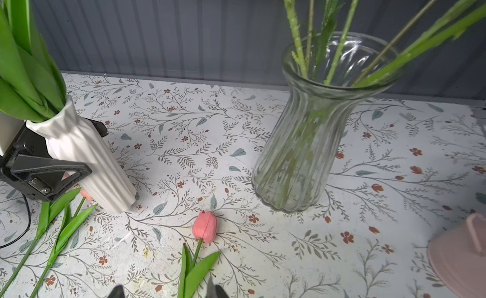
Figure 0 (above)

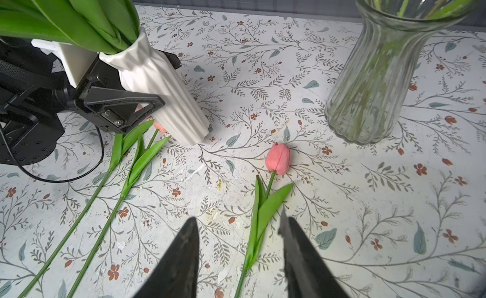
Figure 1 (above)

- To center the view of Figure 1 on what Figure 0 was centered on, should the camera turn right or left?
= right
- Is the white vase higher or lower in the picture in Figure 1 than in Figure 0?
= higher
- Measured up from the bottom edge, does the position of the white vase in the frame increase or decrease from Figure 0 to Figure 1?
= increase
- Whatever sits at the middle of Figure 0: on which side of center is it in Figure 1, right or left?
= right
